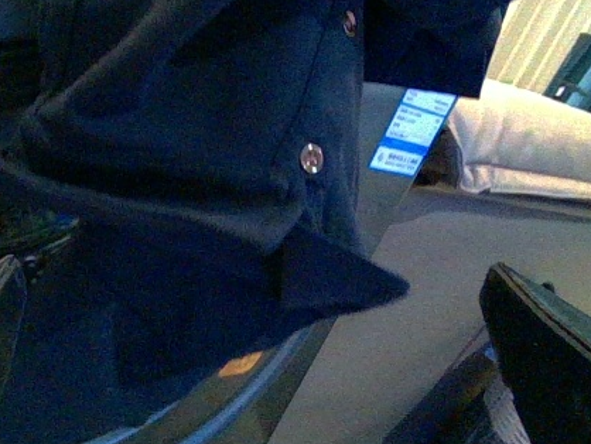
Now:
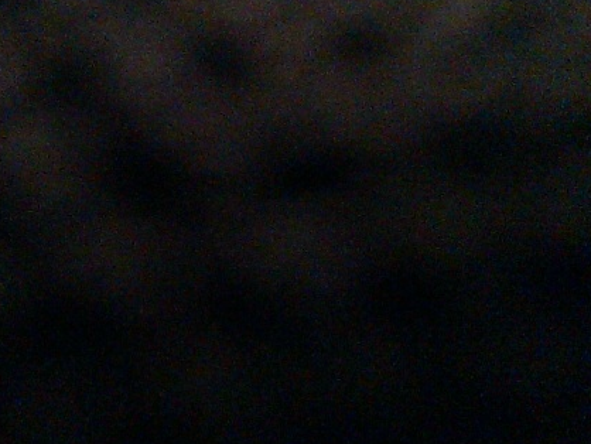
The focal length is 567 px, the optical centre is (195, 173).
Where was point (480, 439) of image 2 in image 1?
on the gripper
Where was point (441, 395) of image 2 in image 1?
on the gripper
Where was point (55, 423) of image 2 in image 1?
on the gripper
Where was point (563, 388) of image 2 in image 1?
on the gripper
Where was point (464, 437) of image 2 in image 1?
on the gripper
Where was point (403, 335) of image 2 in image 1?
on the gripper
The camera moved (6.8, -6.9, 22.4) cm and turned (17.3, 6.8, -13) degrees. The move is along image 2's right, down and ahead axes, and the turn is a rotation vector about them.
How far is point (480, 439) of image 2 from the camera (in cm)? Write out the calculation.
Match in image 1: it moves with the camera, so can't triangulate
Estimated depth ≈ 4.2 cm
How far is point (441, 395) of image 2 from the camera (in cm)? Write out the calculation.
Match in image 1: it moves with the camera, so can't triangulate
Estimated depth ≈ 4.3 cm
